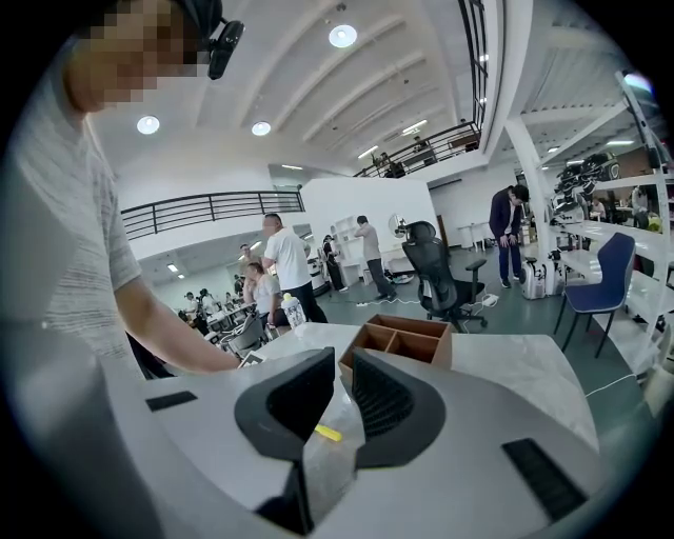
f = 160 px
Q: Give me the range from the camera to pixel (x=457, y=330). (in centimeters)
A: Roughly 129.8 centimeters.
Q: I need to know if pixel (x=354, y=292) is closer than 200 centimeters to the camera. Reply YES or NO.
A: NO
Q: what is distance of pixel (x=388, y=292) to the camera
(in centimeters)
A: Around 301.2 centimeters.
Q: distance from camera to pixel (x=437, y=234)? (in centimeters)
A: The depth is 319.5 centimeters.
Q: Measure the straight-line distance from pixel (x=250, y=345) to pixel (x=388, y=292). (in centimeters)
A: ~248.3 centimeters
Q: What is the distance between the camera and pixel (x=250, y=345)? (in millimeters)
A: 1308 millimeters.
